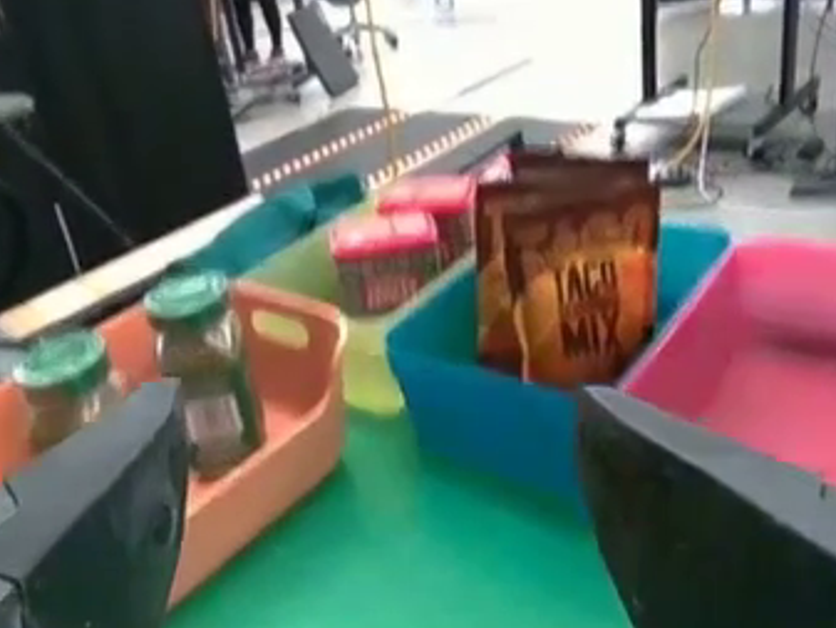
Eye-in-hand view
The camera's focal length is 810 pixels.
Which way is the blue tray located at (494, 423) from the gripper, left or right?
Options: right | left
right

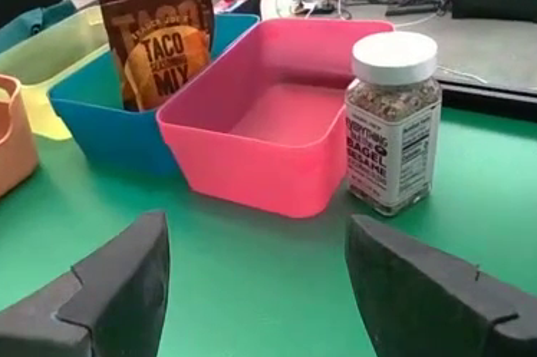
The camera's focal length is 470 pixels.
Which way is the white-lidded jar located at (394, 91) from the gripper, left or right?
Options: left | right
right

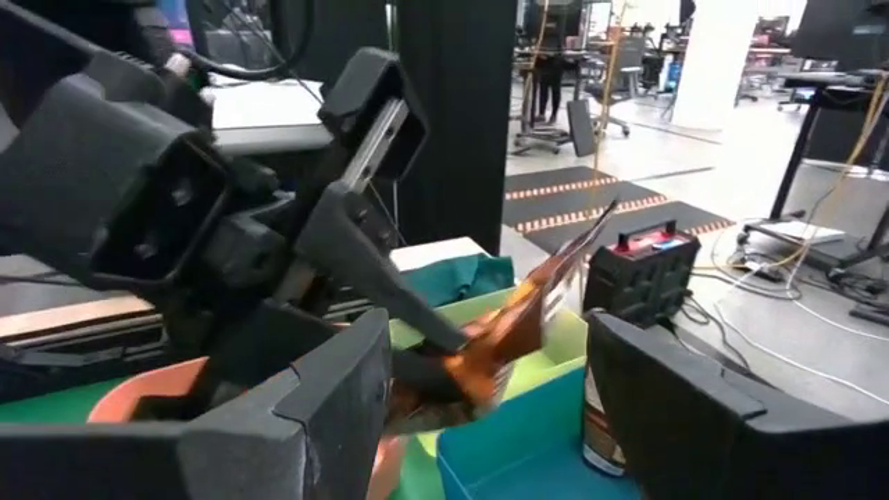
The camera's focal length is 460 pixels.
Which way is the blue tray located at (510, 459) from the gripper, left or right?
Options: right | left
right

